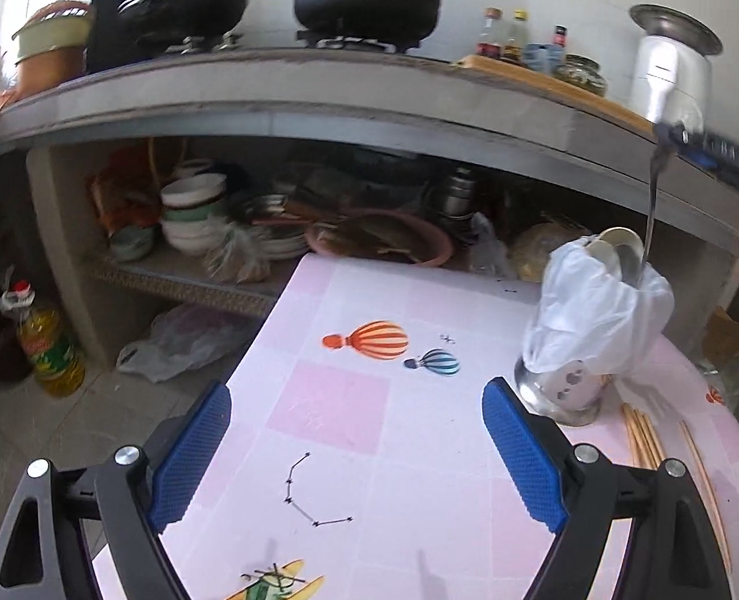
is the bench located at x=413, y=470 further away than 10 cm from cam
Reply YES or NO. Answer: YES.
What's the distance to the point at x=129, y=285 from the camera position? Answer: 66.3 cm.
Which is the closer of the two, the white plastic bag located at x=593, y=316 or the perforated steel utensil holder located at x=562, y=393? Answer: The white plastic bag.
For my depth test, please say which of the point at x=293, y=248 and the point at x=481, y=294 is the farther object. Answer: The point at x=293, y=248.
